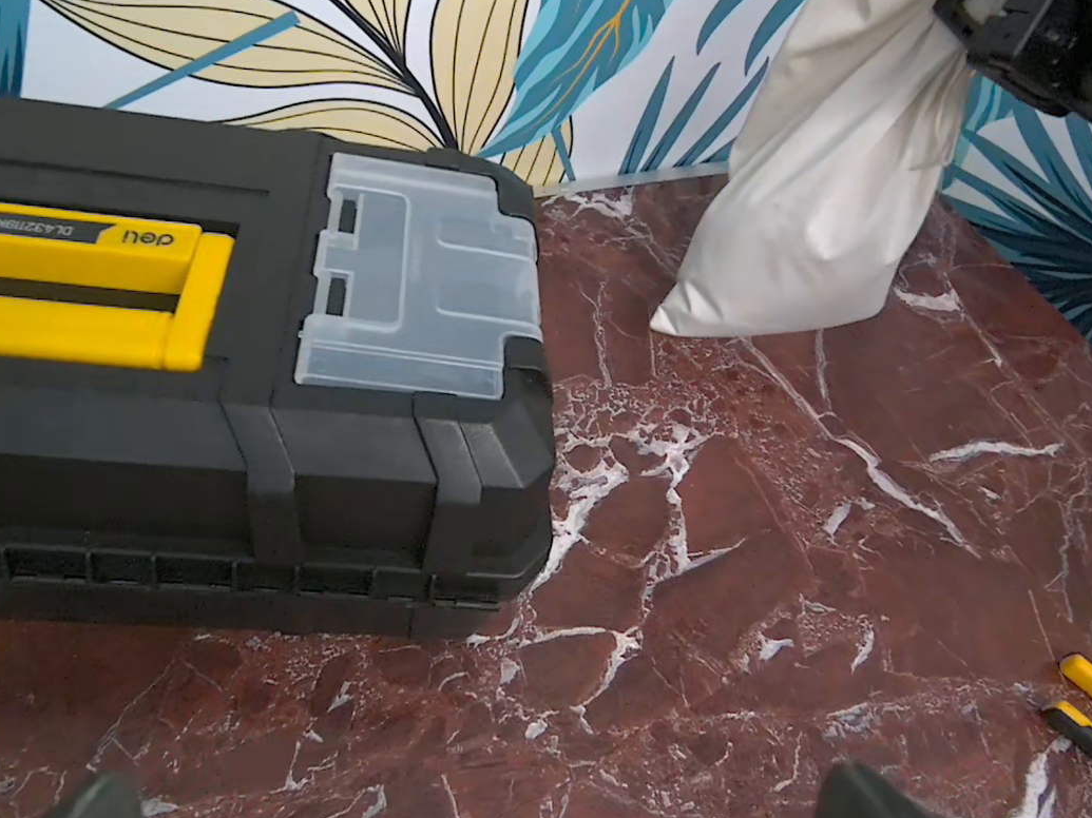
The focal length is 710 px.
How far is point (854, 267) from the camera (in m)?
0.449
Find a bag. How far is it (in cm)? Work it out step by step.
Pixel: (847, 141)
Edge pixels: (791, 25), (963, 106)
Size in pixels = sqrt((963 - 791)^2 + (106 - 25)^2) = 190 px
True size ≈ 10.6 cm
Distance = focal length * true size / size in pixels = 710 * 10.6 / 190 = 39.6 cm
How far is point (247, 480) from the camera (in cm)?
25.7
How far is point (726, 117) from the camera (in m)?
0.719
